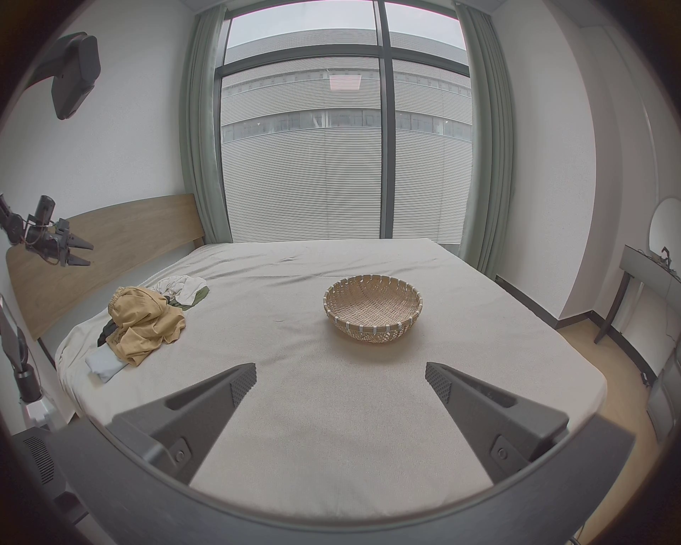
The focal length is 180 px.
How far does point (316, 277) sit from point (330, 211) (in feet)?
2.813

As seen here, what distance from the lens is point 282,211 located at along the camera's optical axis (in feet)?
4.783

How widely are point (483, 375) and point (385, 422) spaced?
0.796 ft

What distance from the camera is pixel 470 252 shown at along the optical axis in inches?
52.97

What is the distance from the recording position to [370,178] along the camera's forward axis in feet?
4.524

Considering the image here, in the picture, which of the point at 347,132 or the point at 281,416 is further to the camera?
the point at 347,132

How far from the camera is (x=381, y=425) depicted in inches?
9.91

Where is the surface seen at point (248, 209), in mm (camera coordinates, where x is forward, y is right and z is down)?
(1442, -786, -548)

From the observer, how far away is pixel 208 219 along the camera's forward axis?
52.55 inches

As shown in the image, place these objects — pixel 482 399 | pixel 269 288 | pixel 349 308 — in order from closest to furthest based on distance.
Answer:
pixel 482 399
pixel 349 308
pixel 269 288

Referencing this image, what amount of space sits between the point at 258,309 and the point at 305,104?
5.127ft

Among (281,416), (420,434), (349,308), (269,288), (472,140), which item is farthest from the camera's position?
(472,140)

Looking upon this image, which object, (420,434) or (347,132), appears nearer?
(420,434)

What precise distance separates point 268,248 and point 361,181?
0.895m

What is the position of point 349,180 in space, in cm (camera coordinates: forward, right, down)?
(138.4, 7.4, -74.0)

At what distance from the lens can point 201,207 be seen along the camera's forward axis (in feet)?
4.190

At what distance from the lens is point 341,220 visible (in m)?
1.497

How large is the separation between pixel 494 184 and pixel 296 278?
5.307 ft

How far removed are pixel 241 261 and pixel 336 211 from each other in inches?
33.04

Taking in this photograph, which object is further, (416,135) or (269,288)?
(416,135)

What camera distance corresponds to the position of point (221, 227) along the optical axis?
4.564ft

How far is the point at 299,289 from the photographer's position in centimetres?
69.9

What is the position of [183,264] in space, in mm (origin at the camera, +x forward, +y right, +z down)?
(1005, -1054, -58)
